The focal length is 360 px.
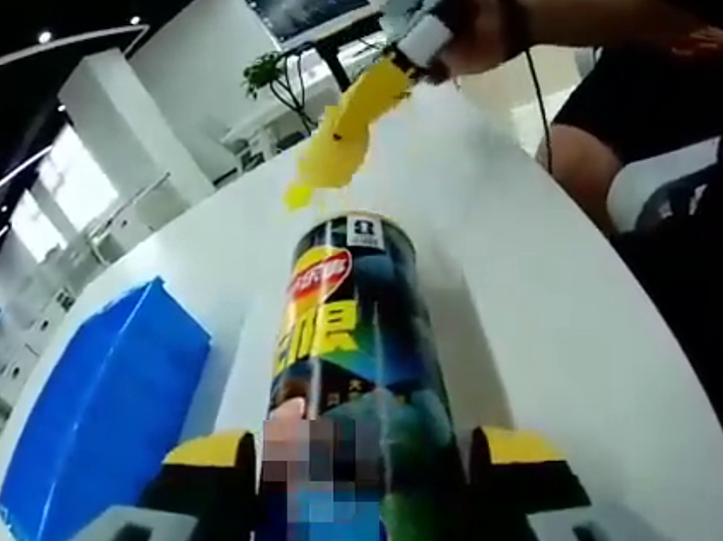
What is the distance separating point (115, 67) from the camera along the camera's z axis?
10.230 ft

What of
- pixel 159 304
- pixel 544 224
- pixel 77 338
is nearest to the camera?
pixel 544 224

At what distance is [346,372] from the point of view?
0.330 feet

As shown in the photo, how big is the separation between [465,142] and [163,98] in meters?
5.39

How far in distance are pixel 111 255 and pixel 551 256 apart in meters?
3.03

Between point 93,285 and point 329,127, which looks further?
point 93,285

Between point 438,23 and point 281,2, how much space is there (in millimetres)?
718

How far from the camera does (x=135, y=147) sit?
3412 millimetres

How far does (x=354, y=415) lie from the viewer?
8.9 centimetres

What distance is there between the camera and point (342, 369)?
101mm

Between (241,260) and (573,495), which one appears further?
(241,260)

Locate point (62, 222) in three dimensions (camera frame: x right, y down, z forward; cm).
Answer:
(-481.1, -73.4, 424.6)

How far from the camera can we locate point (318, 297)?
0.13 meters

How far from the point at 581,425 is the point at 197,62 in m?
5.30

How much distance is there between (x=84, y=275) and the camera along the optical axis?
6.762 ft

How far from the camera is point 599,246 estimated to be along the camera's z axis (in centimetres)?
16.4

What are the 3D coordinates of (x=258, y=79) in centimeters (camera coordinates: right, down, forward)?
(-77.9, -144.3, 236.2)
